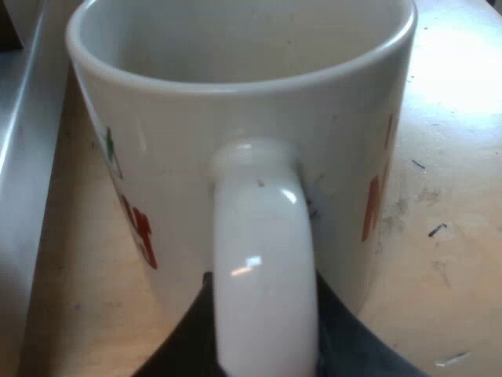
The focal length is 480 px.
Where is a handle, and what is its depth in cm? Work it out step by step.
Location: (263, 259)
Opposite edges: (213, 258), (313, 258)
Apparent span = 313 − 213 = 100 px
Real span ≈ 1.7 cm
Distance = focal length × real span / apparent span = 480 × 1.7 / 100 = 8.2 cm
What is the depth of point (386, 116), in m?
0.121
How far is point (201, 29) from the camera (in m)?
0.155
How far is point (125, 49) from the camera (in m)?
0.139
